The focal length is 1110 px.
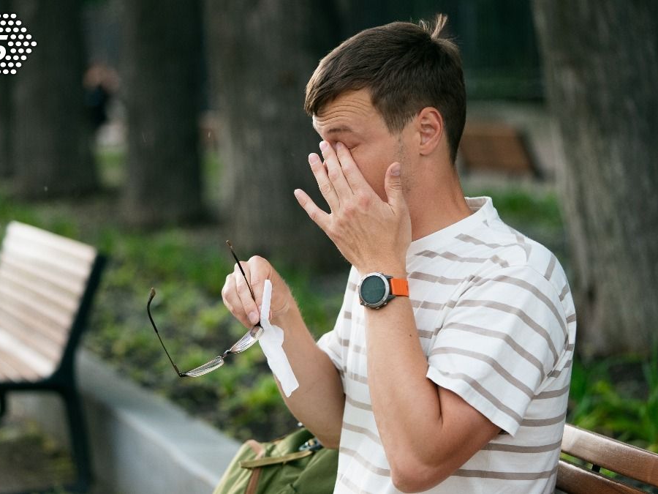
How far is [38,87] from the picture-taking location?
13716 millimetres

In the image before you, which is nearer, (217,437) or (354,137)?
(354,137)

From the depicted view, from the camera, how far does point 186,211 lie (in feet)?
37.3

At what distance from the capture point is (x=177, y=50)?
11.4 m

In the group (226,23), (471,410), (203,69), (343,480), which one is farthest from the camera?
(203,69)

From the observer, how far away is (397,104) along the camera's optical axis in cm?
214

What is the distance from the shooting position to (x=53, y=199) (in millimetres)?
14029

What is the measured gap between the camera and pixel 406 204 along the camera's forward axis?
6.96ft

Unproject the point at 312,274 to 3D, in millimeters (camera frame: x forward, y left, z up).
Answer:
(8304, 123, -208)

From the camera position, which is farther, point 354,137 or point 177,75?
point 177,75

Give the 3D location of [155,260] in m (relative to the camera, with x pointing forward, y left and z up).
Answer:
(8.70, 1.36, -0.11)

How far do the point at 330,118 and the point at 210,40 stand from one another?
695 centimetres

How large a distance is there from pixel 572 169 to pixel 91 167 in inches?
404

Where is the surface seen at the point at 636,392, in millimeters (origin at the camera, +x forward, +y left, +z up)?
(4644, -1285, -608)

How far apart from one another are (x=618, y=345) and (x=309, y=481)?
2.90 meters

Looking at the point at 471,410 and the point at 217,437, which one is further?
the point at 217,437

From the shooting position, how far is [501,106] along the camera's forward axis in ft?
52.7

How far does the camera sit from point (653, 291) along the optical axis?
502cm

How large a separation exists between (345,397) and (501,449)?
1.60 ft

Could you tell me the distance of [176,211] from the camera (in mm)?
11304

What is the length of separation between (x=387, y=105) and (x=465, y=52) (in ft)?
48.8

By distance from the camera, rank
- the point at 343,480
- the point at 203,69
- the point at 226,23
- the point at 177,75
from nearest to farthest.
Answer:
the point at 343,480 < the point at 226,23 < the point at 177,75 < the point at 203,69

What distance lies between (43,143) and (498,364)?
12.7 m
